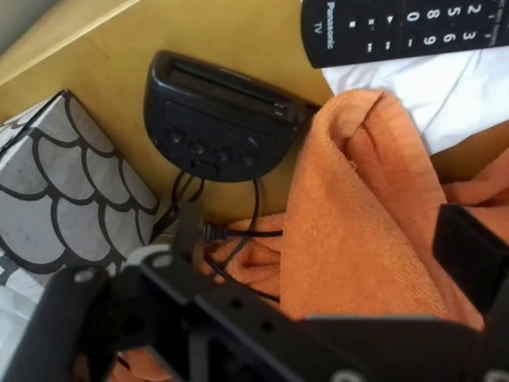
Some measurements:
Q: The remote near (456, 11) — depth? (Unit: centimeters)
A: 23.2
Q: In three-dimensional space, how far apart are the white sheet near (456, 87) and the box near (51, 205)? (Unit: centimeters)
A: 24.6
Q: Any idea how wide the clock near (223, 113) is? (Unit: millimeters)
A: 93
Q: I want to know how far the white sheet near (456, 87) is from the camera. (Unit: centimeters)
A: 26.1
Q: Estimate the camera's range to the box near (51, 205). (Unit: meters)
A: 0.236
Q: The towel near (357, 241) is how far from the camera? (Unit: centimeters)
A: 26.6
